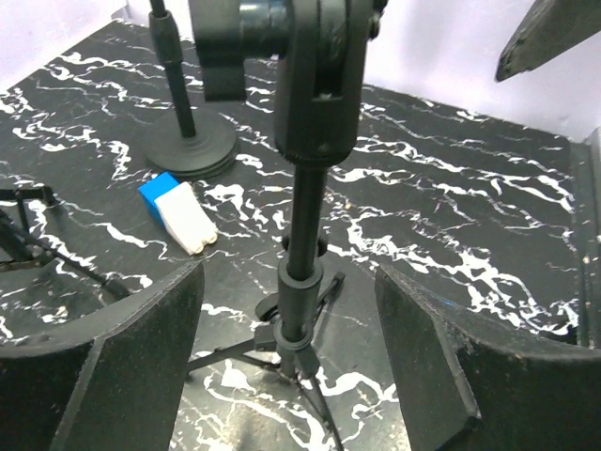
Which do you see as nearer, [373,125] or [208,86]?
[208,86]

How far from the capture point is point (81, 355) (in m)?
0.065

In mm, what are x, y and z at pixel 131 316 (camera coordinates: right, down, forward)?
(-40, 21, 89)

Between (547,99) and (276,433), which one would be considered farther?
(547,99)

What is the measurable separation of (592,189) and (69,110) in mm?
640

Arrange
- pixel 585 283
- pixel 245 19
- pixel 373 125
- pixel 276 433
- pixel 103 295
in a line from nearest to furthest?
pixel 245 19
pixel 276 433
pixel 103 295
pixel 585 283
pixel 373 125

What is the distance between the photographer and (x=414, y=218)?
37.9 centimetres

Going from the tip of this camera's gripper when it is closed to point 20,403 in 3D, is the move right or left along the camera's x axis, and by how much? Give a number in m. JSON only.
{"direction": "left", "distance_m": 0.039}

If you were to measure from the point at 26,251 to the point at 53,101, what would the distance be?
26.1 centimetres

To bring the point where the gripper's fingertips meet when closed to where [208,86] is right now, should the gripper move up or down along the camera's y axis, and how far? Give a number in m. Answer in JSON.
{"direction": "up", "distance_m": 0.047}

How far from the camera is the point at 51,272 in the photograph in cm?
32.8

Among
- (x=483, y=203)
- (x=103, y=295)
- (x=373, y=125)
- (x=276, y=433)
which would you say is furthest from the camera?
(x=373, y=125)

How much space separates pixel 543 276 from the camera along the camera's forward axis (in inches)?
13.53

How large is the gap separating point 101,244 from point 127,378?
0.303 metres

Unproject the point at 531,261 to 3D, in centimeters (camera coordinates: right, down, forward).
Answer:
(23.1, 3.2, 35.2)

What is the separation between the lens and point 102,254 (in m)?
0.341

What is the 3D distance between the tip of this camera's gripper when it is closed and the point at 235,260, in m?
0.201

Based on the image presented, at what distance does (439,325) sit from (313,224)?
0.164 ft

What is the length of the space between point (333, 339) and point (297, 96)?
258mm

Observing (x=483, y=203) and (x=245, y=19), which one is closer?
(x=245, y=19)

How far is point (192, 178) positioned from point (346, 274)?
0.193 meters

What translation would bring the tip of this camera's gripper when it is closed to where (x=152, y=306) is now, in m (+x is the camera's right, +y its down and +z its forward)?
(-0.036, 0.003, -0.052)

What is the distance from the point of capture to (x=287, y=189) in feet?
1.298

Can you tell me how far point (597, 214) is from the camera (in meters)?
0.395

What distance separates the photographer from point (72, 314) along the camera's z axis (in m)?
0.307

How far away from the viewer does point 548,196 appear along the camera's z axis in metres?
0.402

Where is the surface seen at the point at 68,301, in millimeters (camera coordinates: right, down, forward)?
(-194, 62, 314)
